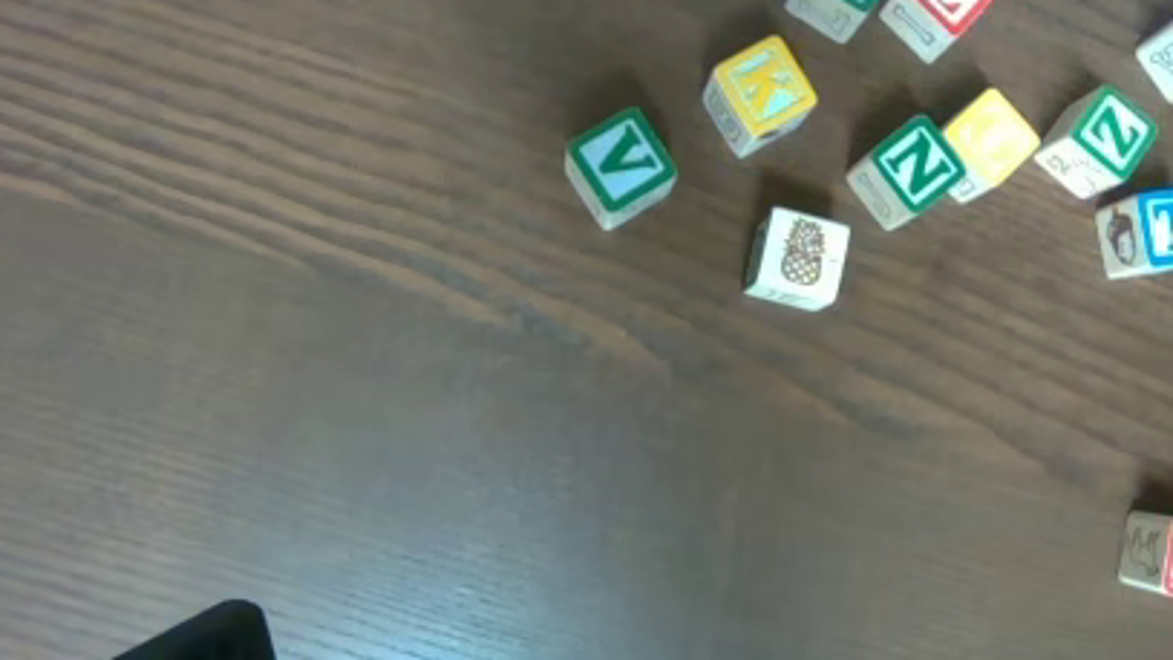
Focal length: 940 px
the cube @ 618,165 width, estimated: 35 millimeters
